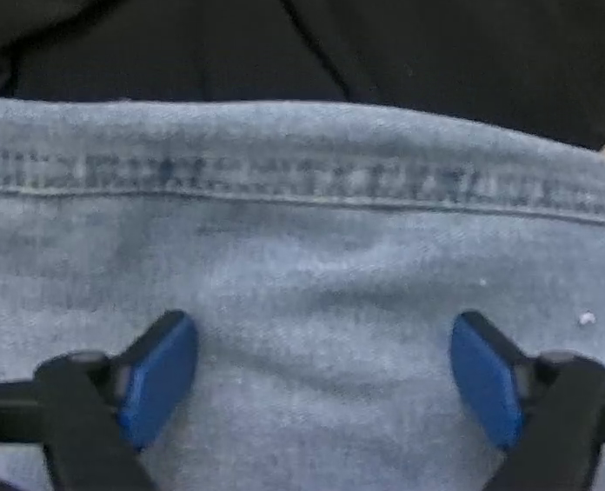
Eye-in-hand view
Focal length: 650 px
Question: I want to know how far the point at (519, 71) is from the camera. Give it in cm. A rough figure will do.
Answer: 17 centimetres

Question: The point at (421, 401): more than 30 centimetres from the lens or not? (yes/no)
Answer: no

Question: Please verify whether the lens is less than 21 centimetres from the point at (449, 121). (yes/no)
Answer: yes

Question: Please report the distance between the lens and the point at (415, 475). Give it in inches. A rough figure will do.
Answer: 6 inches

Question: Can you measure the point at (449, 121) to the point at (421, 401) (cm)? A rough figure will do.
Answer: 7 centimetres

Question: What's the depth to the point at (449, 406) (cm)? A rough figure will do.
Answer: 15 centimetres

